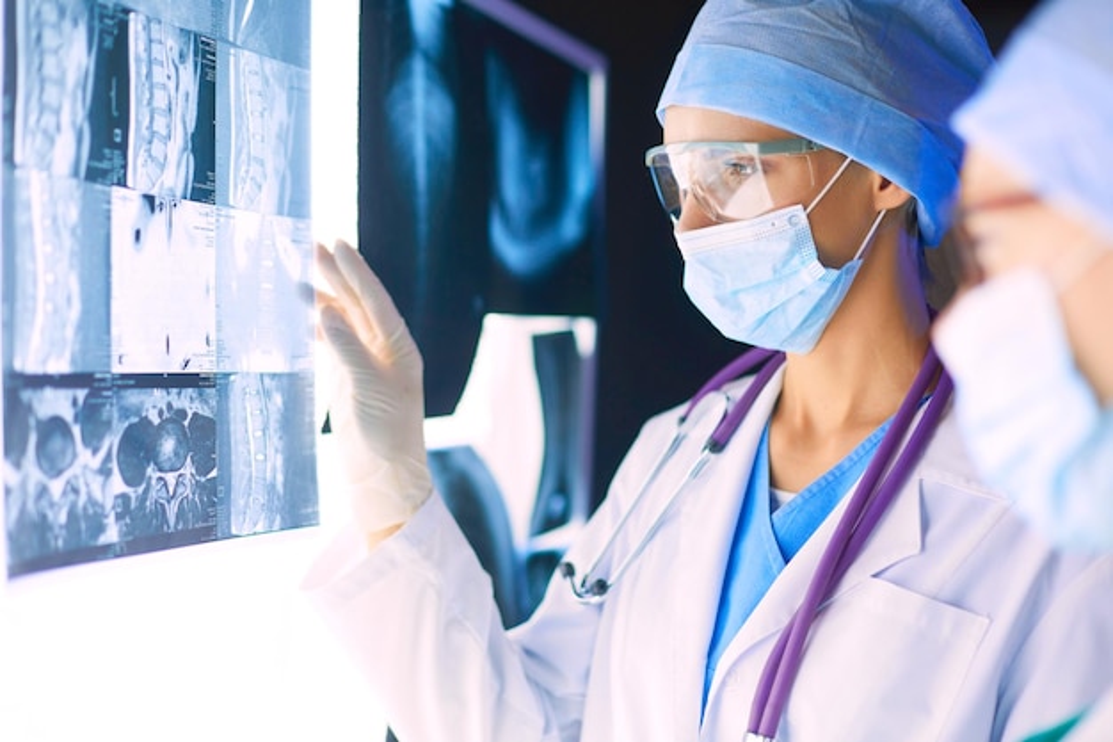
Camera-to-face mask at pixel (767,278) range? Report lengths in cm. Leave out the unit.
115.9
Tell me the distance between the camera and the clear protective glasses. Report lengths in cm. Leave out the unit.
116.2
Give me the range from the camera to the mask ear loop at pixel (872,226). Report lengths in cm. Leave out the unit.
118.4
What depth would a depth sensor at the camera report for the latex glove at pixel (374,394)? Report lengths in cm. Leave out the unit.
116.8
